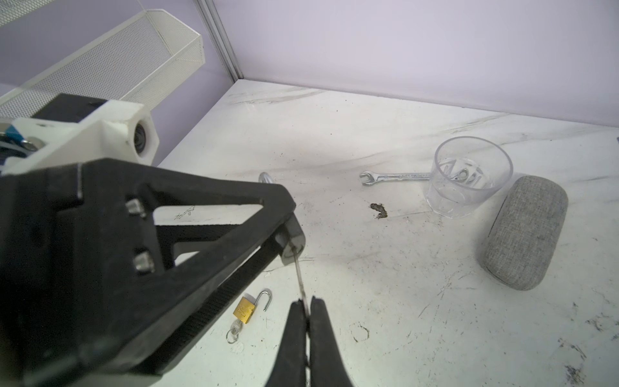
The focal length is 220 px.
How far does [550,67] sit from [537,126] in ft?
0.290

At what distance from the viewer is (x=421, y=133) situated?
42.7cm

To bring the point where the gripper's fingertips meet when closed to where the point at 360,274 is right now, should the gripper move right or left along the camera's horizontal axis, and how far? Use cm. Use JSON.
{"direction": "right", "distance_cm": 8.0}

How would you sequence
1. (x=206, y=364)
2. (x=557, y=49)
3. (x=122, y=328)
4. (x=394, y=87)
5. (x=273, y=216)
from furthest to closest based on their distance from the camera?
(x=394, y=87) > (x=557, y=49) > (x=206, y=364) > (x=273, y=216) > (x=122, y=328)

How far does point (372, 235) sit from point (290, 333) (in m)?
0.290

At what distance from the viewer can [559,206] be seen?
0.278m

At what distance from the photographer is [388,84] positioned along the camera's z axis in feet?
1.669

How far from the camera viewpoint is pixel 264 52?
24.19 inches

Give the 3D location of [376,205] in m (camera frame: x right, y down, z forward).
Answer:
(0.118, 0.029, 0.366)

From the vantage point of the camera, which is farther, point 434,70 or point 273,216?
point 434,70

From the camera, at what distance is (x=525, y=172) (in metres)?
0.345

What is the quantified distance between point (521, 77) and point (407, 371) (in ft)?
1.572

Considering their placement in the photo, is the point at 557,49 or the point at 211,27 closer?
the point at 557,49

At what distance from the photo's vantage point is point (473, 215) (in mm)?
327

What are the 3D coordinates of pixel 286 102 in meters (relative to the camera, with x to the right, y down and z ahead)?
(-0.051, -0.208, 0.571)

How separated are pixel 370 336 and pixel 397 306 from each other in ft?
0.163

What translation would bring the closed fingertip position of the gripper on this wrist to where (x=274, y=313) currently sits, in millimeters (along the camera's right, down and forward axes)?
(-44, 117, 213)

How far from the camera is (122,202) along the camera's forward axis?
75 mm

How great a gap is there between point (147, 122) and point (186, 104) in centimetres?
54.9

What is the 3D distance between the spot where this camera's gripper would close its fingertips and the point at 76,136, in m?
0.132

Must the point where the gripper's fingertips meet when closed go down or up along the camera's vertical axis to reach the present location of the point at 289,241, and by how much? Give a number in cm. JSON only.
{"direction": "up", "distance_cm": 2.6}

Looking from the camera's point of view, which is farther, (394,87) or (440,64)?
(394,87)

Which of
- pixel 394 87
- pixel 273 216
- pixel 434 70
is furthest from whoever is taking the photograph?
pixel 394 87

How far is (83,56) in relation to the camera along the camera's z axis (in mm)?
392

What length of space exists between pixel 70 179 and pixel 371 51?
53.4cm

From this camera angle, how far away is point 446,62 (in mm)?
419

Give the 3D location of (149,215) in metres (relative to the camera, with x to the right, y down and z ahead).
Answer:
(-0.061, 0.010, 0.084)
